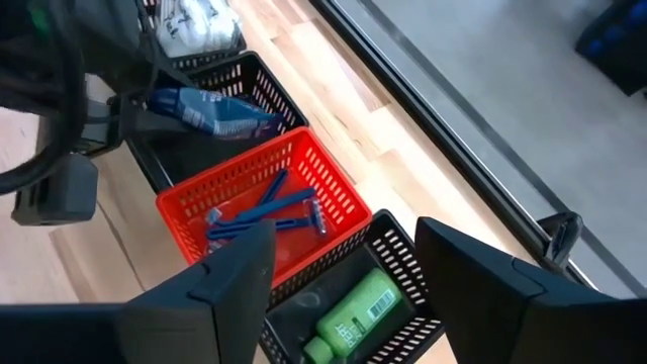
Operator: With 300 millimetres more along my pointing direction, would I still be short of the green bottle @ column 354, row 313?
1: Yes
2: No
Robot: 2
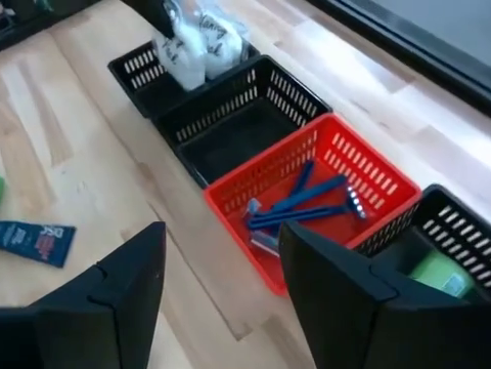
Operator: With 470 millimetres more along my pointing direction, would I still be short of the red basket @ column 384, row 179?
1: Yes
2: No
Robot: 2
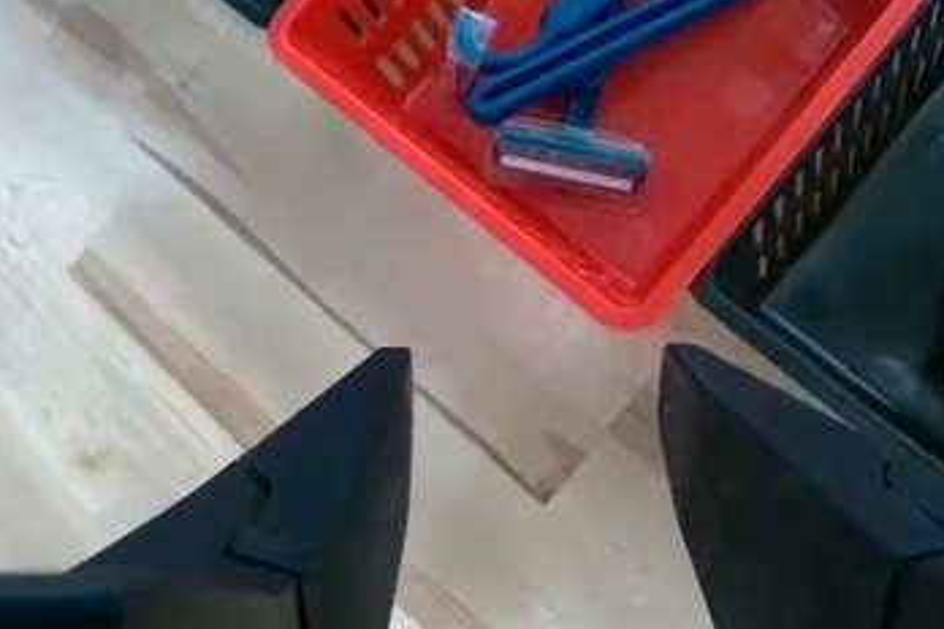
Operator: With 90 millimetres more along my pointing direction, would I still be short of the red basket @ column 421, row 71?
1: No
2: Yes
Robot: 2
